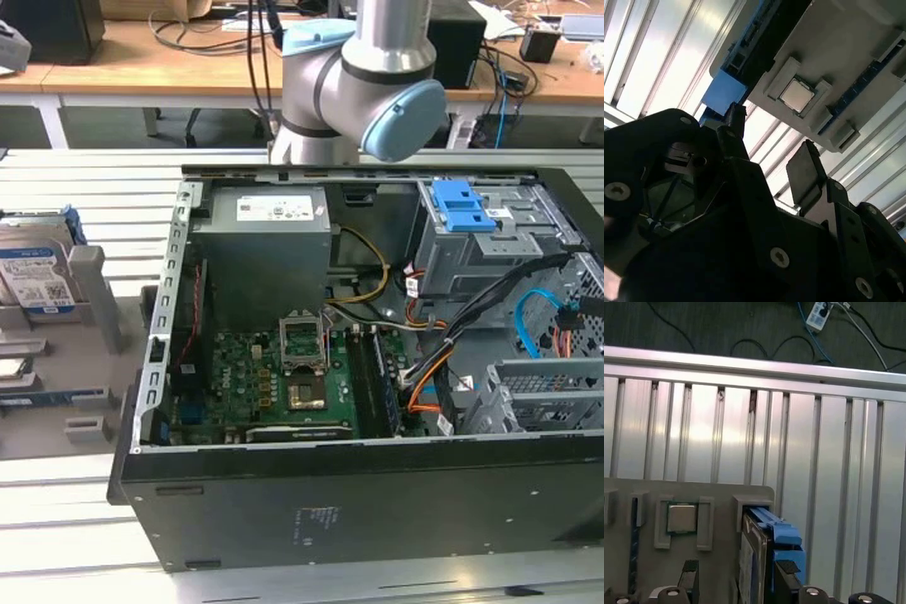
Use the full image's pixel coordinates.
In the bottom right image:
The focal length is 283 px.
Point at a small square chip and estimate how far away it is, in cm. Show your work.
Position in the image: (680, 517)
Edges: (681, 504), (681, 533)
Span in the image = 533 - 504 = 29 px
Real span ≈ 3.3 cm
Depth = focal length × real span / span in the image = 283 × 3.3 / 29 = 32.2 cm
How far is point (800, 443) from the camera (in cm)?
34.4
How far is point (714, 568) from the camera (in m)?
0.326
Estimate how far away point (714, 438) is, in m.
0.345
